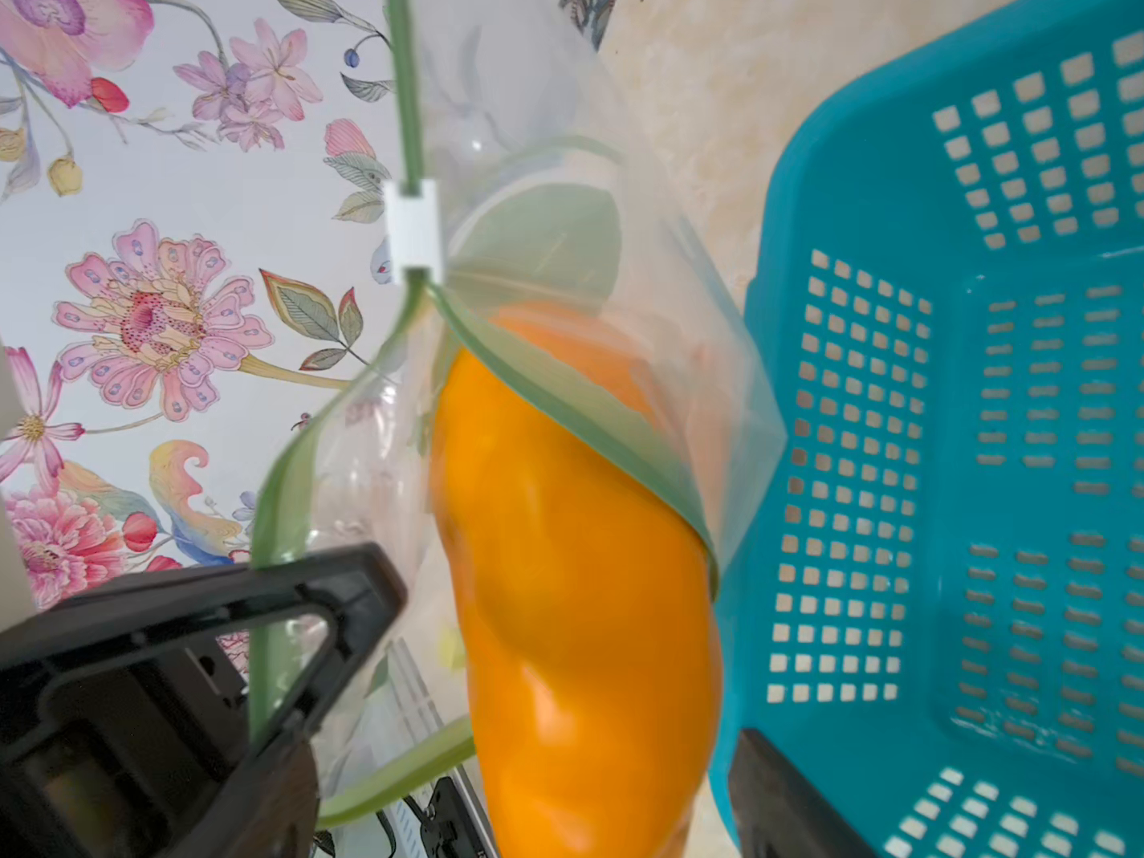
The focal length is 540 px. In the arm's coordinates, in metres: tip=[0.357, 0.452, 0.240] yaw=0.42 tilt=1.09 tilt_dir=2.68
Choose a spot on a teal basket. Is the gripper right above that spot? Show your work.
Teal basket: at (1019, 606)
Going straight down, the gripper lands at: (588, 758)
Gap right in the picture ~ 0.032 m
Gap up in the picture ~ 0.032 m
Picture right, in the arm's axes = (cos(yaw), sin(yaw)) = (cos(0.42), sin(0.42)) = (0.913, 0.408)
Picture up, in the arm's axes = (-sin(yaw), cos(yaw)) = (-0.408, 0.913)
Move = gap right * picture right + gap up * picture up = 0.032 * (0.913, 0.408) + 0.032 * (-0.408, 0.913) = (0.016, 0.042) m
Target = tip + move = (0.357, 0.452) + (0.016, 0.042) = (0.373, 0.494) m
Distance to move = sqrt(0.016**2 + 0.042**2) = 0.045 m
Lined up (within 0.02 m)? 0.045 >= 0.02, so no
